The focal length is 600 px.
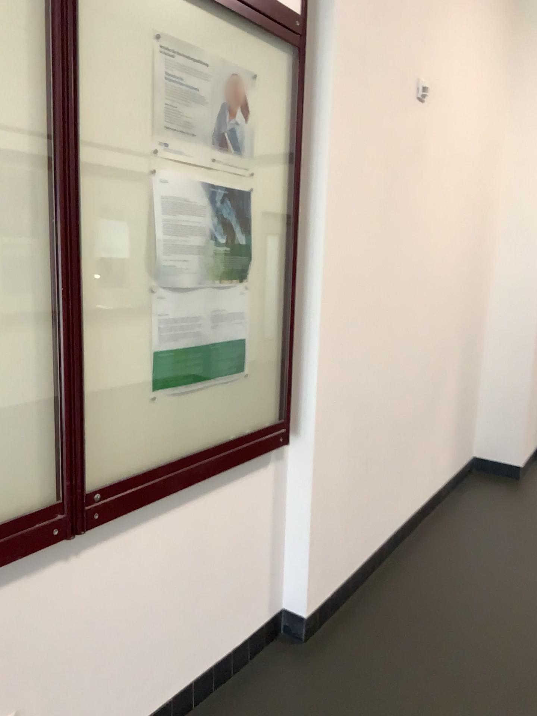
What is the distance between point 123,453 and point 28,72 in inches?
35.5

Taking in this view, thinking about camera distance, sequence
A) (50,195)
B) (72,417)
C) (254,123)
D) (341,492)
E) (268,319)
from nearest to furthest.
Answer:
1. (50,195)
2. (72,417)
3. (254,123)
4. (268,319)
5. (341,492)

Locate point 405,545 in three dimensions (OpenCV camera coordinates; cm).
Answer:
(69, 97, 307)

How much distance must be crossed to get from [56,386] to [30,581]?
47 centimetres

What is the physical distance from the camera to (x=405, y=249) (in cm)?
277

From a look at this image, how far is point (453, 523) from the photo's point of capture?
3361mm

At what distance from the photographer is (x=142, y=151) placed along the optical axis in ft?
4.88

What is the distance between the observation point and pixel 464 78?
10.4ft

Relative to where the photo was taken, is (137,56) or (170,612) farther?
(170,612)

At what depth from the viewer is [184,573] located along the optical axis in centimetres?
187

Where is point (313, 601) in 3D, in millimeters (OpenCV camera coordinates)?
(174, 977, 2396)

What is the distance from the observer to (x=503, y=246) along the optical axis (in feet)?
13.1

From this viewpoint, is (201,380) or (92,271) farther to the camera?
(201,380)

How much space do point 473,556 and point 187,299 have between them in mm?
2147

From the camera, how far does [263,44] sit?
1820mm

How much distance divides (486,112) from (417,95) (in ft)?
3.92

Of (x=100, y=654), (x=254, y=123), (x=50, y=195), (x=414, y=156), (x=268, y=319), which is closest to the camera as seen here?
(x=50, y=195)

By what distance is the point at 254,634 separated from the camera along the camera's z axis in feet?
7.31

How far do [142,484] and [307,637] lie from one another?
1.15m

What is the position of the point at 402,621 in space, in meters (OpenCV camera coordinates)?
(0.54, 1.08, 2.46)

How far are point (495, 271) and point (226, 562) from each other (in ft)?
9.45

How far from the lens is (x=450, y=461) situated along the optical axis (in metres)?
3.85

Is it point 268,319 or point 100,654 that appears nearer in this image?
point 100,654
